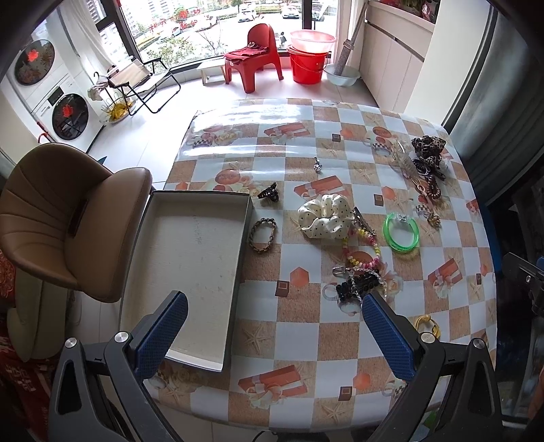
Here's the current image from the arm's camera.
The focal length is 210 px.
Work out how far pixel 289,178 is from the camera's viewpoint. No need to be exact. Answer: Maybe 404 millimeters.
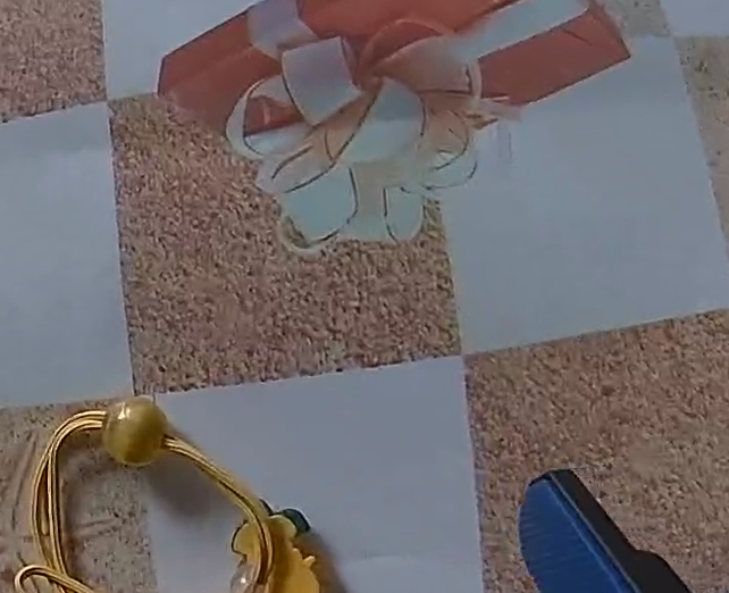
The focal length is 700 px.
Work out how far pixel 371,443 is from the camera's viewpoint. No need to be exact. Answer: Maybe 137 millimeters.
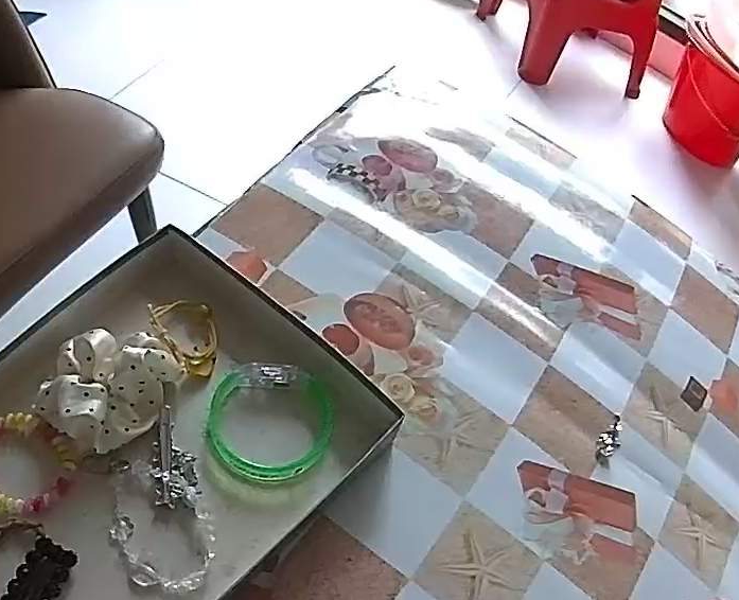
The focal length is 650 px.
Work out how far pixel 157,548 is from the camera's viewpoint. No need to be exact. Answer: Maybe 342 millimeters.
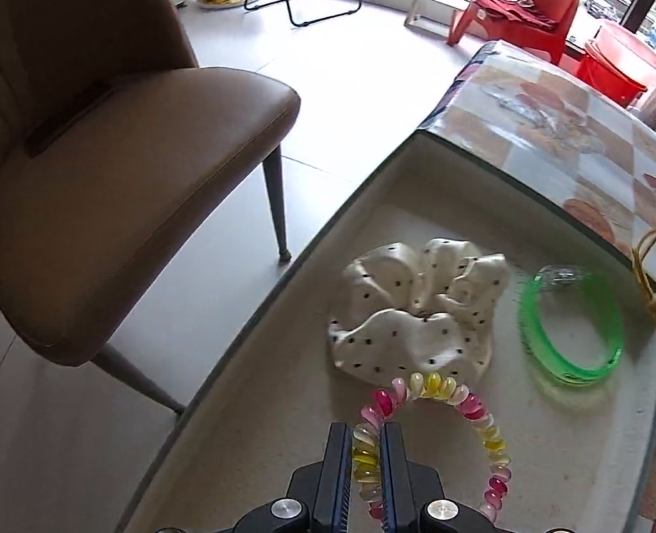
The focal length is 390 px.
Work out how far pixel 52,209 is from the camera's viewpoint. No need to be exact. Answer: Maybe 396 millimeters.
